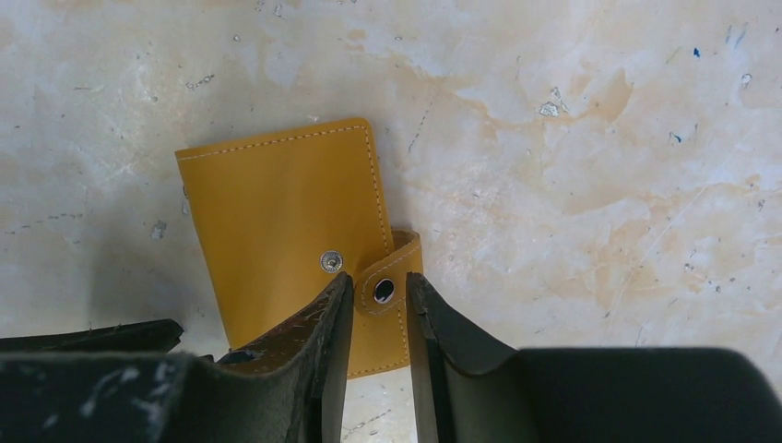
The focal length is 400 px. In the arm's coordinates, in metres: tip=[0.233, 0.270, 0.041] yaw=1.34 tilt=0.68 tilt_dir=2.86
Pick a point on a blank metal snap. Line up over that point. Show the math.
Blank metal snap: pixel (384, 288)
Going straight down, the gripper lands at: (379, 268)
Offset right in the image ≈ 0.002 m
Offset up in the image ≈ -0.009 m
Image right, in the arm's axes = (cos(yaw), sin(yaw)) = (cos(1.34), sin(1.34)) = (0.229, 0.973)
Image up, in the arm's axes = (-sin(yaw), cos(yaw)) = (-0.973, 0.229)
Move = offset right × image right + offset up × image up = 0.002 × (0.229, 0.973) + (-0.009) × (-0.973, 0.229) = (0.009, 0.000) m
New position = tip + move = (0.233, 0.270) + (0.009, 0.000) = (0.242, 0.270) m
Distance to move = √(0.009² + 0.000²) = 0.009 m
Lined up to begin with (within 0.02 m)? 0.009 < 0.02, so yes
